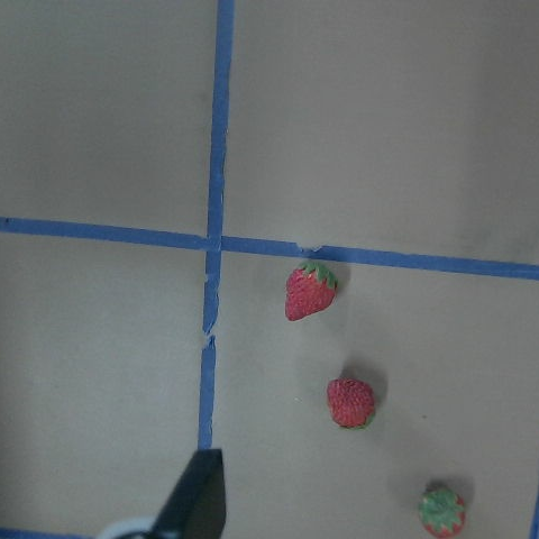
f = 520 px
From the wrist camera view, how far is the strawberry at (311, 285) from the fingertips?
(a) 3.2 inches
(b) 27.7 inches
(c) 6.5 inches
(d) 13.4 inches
c

